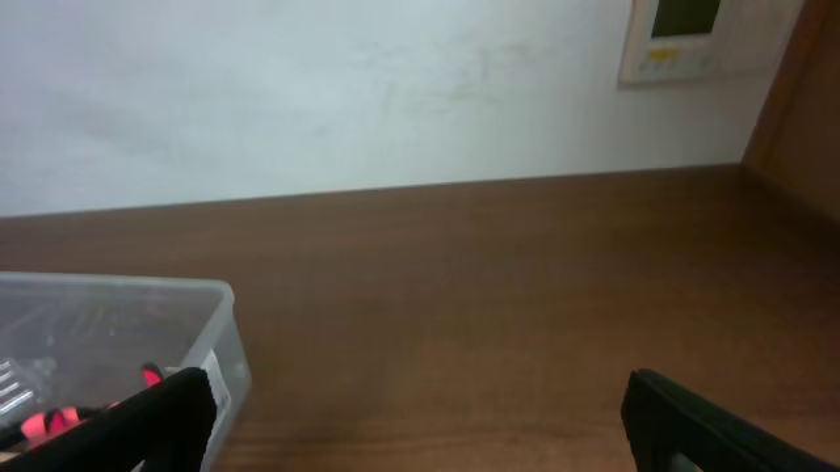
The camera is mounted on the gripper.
The side offset from the fingertips to the container @ (88, 325) works out to 29cm to the left.
In the pointing direction, the distance still to close between the jaws and the container @ (88, 325) is 23cm.
